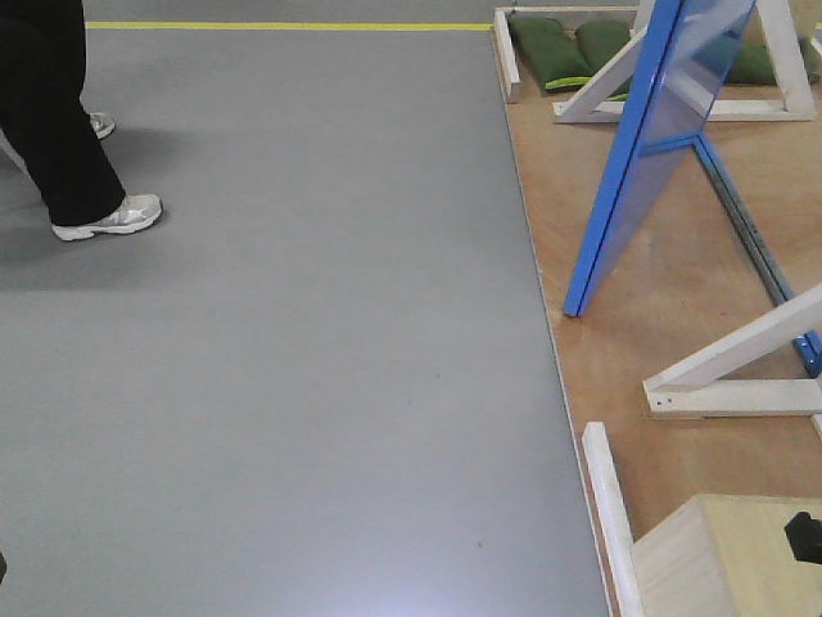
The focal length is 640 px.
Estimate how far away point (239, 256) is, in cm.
178.9
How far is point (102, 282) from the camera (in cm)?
175.8
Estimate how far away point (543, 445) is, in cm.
141.8
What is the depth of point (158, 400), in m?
1.511
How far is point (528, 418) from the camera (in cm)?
145.6
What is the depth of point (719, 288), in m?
1.699
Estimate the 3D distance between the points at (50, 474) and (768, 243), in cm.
190.5
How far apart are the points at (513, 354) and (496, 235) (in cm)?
41.0
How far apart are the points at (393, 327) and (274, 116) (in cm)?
102.6
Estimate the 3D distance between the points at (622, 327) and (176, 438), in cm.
110.3
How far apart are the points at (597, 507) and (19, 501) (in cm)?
120.5
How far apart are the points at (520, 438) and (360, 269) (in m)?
0.652
